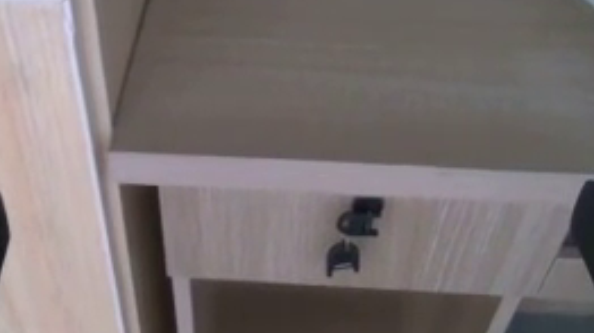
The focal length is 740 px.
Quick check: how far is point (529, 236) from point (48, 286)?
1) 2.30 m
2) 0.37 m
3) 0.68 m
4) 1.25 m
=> 2)
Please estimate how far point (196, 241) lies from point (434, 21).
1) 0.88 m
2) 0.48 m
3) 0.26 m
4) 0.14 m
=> 3)
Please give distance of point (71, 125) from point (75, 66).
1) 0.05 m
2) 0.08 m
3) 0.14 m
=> 1)
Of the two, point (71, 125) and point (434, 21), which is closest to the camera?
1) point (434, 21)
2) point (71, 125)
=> 2)
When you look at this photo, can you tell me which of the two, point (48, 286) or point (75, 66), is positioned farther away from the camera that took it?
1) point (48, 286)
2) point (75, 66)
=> 1)
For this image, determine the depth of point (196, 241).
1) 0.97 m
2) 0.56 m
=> 2)
